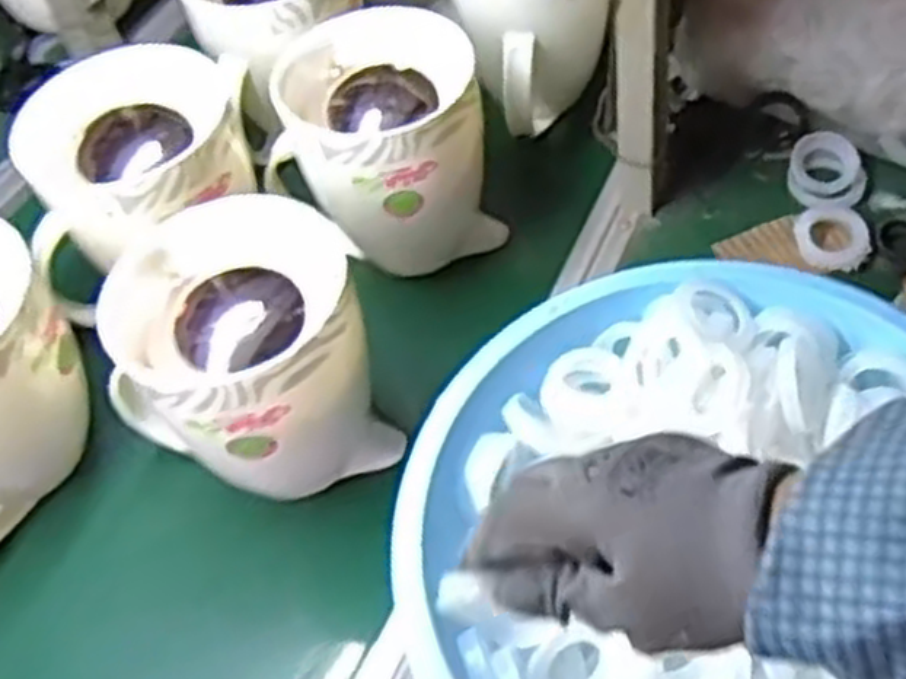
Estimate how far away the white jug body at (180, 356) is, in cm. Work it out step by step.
Opposite edges: (210, 201), (298, 500)
True span ≈ 21.6 cm
Span in the image = sqrt((298 - 210)^2 + (500 - 201)^2) = 312 px
Focal length ≈ 1090 px
Depth = focal length * true span / span in the image = 1090 * 21.6 / 312 = 75.5 cm
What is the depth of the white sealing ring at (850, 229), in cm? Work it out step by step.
Opposite edges: (794, 239), (870, 239)
True span ≈ 6.5 cm
Span in the image = 870 - 794 = 76 px
Depth = focal length * true span / span in the image = 1090 * 6.5 / 76 = 93.2 cm
